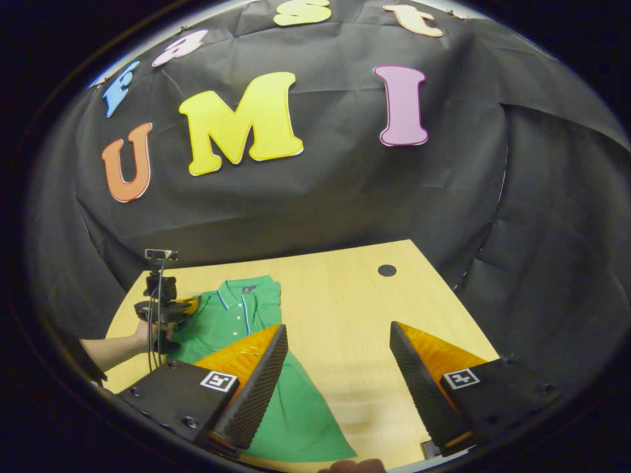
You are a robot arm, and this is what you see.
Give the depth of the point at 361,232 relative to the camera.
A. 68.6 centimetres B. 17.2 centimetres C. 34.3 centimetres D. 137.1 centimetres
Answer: A
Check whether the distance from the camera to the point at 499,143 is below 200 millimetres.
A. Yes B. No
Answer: B
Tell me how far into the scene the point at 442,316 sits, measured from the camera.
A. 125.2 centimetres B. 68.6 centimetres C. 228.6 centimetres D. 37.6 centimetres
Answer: D
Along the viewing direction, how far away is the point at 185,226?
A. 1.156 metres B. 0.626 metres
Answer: B
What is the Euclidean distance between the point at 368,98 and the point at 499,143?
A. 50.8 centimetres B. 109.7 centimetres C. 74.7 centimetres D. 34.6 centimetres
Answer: A
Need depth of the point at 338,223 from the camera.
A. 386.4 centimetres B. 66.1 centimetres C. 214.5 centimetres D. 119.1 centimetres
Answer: B
